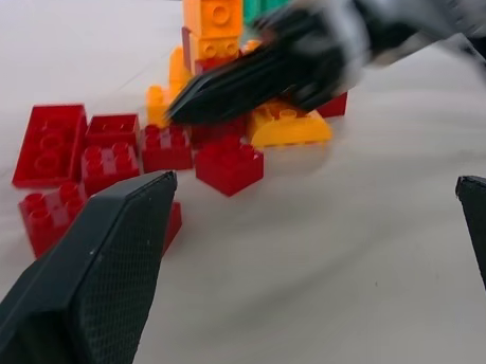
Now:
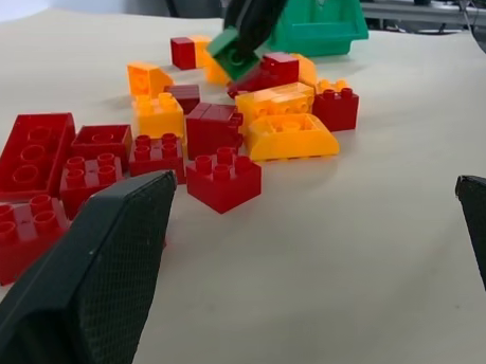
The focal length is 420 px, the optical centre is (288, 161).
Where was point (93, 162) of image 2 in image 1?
[109, 151]
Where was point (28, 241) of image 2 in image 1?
[61, 225]
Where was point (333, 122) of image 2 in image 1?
[325, 109]
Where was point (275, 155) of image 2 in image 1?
[274, 141]
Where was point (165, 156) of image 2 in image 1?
[174, 144]
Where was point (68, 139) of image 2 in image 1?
[83, 128]
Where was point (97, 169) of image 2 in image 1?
[114, 158]
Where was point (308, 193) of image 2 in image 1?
[306, 176]
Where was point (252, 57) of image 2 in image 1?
moved
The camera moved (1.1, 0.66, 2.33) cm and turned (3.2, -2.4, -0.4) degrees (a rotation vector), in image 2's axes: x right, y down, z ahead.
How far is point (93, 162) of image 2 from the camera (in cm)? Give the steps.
Match in image 1: (109, 151)
Lens distortion: small
Without the rotation = (109, 151) rotated by (-3.2, 2.4, 0.4) degrees = (129, 173)
Shift in x = 129 − 93 = 36 px
Pixels from centre = 129 − 288 = -159 px
Depth = (focal length × move right − pixels from centre × move ahead) / shift = (420 × 1.1 − (-159) × 2.33) / 36 = (462 − (-370.47)) / 36 = 832.47 / 36 = 23.1 cm
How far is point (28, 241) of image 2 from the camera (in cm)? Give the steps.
Match in image 1: (61, 225)
Lens distortion: too large to triangulate
Depth by eye ≈ 16.9 cm
